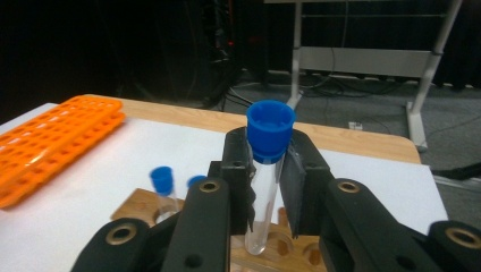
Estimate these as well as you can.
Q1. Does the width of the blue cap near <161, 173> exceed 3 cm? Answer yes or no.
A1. No.

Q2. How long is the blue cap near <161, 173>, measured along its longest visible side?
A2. About 2.1 cm.

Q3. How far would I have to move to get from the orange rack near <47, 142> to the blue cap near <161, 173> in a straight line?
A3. About 30.8 cm.

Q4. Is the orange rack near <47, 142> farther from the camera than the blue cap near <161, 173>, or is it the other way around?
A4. The orange rack.

